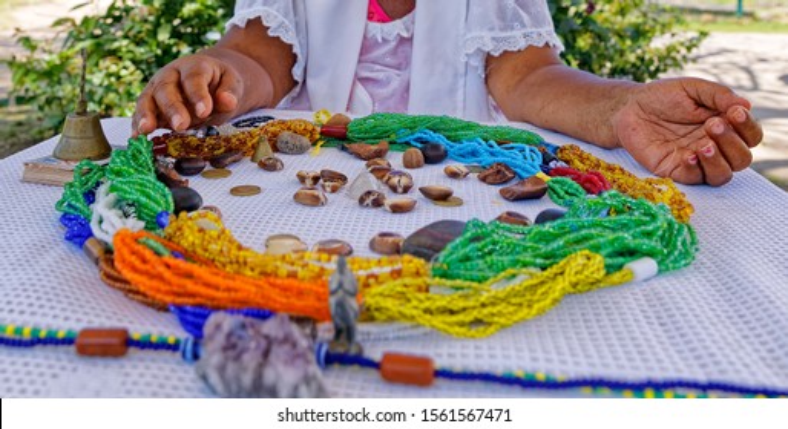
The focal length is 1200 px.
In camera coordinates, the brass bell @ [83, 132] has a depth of 103.4 cm.
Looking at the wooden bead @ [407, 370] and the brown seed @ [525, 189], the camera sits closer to the wooden bead.
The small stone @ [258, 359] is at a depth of 69.5 cm.
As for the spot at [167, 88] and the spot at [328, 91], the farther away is the spot at [328, 91].
